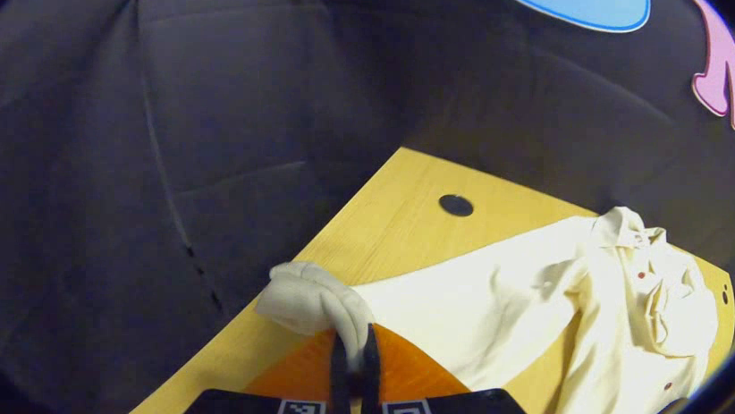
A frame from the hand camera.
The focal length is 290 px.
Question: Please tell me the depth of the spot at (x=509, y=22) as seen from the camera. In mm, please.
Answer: 270

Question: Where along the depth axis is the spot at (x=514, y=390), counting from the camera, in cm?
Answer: 17.8

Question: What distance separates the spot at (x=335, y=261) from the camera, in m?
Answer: 0.297

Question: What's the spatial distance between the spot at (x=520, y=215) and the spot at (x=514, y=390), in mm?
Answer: 287

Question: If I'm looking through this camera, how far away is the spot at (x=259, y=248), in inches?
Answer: 23.5

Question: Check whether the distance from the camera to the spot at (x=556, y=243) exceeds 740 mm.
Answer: nope

